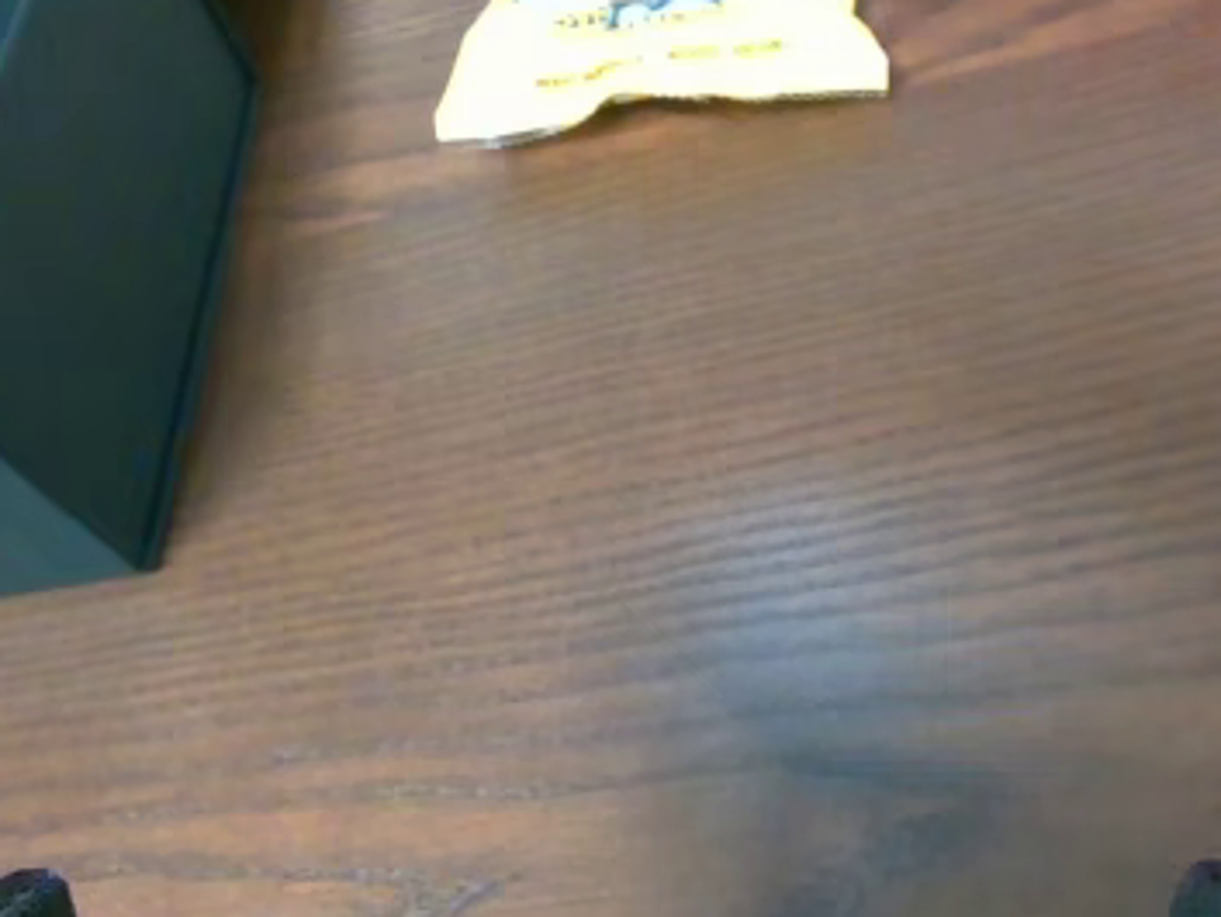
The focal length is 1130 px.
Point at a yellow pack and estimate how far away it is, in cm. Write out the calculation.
Position in the image: (641, 12)
Opposite edges: (468, 34), (869, 34)
Span in the image = 869 - 468 = 401 px
Physical span ≈ 10.1 cm
Depth = focal length * physical span / span in the image = 1130 * 10.1 / 401 = 28.5 cm
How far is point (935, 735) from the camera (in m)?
0.192
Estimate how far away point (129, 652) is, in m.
0.244
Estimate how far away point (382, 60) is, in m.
0.334
